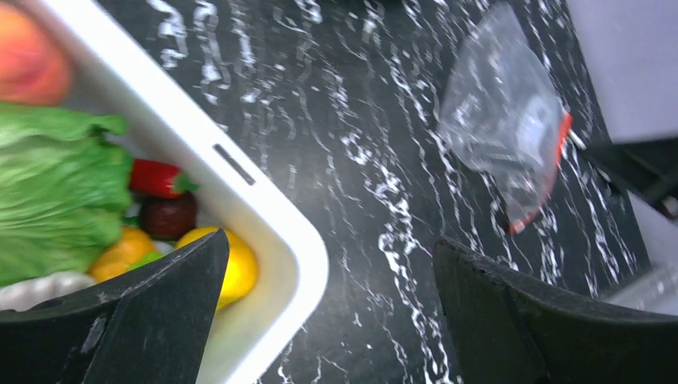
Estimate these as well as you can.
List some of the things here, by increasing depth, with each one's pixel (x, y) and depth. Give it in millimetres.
1. white plastic bin: [116, 75], 212 mm
2. green lettuce: [65, 195], 212 mm
3. orange fruit: [133, 244], 277 mm
4. red chili pepper: [157, 179], 280 mm
5. yellow lemon: [241, 273], 300 mm
6. clear plastic bag: [502, 114], 541 mm

